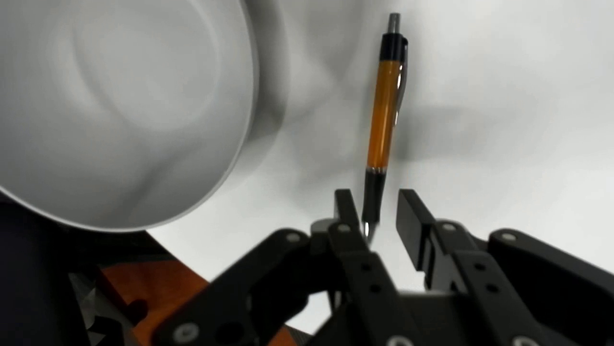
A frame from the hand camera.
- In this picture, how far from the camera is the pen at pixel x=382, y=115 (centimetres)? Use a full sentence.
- The estimated depth of the pen at pixel x=382, y=115 from the camera is 19.3 cm.
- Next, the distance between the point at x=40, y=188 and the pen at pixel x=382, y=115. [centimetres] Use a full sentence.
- Measured in 3D, the distance from the point at x=40, y=188 to the pen at pixel x=382, y=115 is 19.2 cm.
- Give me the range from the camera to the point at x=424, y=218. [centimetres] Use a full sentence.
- From where the picture was taken, the point at x=424, y=218 is about 13.6 cm away.
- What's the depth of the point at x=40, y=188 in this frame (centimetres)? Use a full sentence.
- Seen from the camera, the point at x=40, y=188 lies at a depth of 19.4 cm.
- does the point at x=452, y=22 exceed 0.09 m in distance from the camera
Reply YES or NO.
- YES
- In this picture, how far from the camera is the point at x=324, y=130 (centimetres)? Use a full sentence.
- From the viewpoint of this photo, the point at x=324, y=130 is 22.3 cm away.
